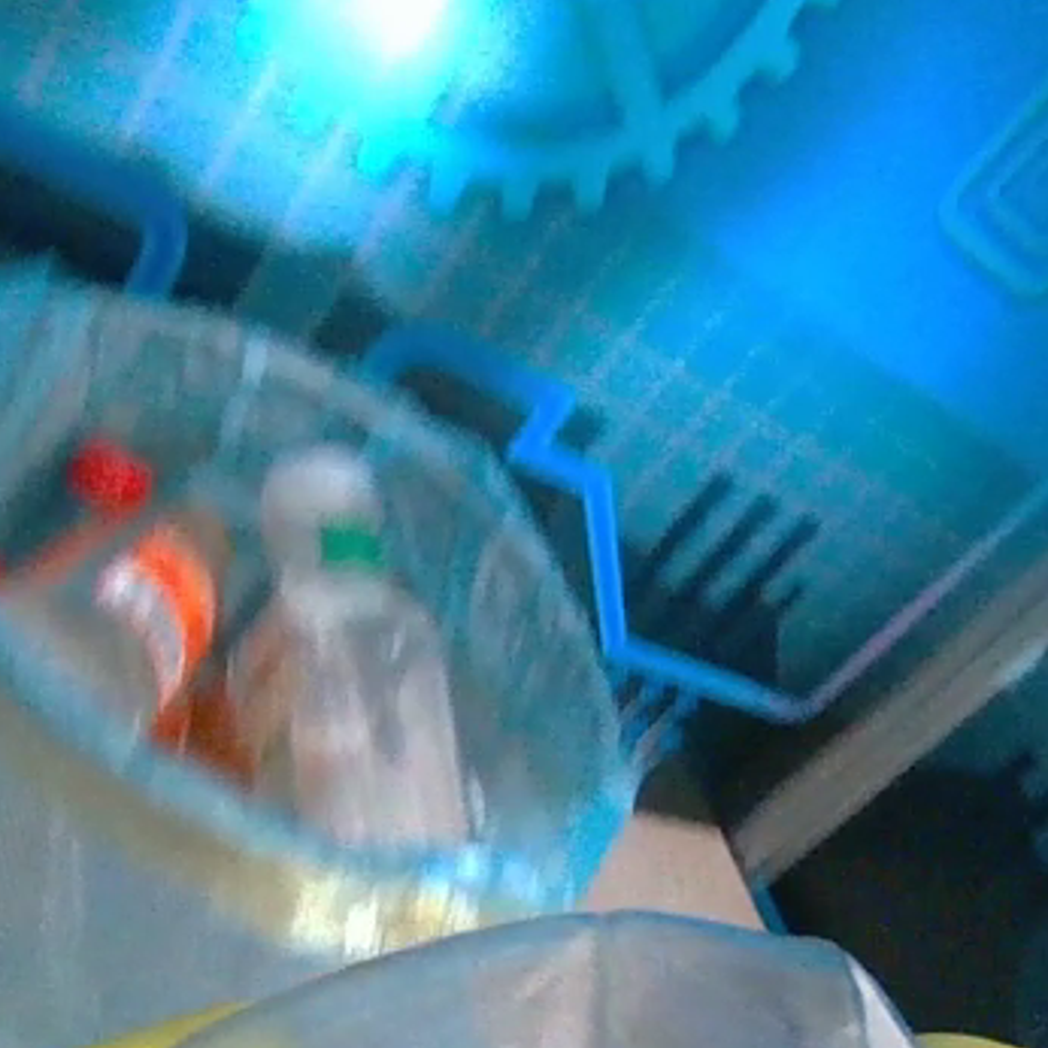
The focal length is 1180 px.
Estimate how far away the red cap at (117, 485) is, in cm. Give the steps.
True span ≈ 3.1 cm
Endpoints: (74, 452), (144, 505)
Span in pixels = √((144 − 74)² + (505 − 452)²) = 88 px
Distance from the camera = focal length × true span ÷ span in pixels = 1180 × 3.1 ÷ 88 = 41.6 cm
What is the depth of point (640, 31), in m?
0.514
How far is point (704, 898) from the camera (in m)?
0.945
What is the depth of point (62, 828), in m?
0.296
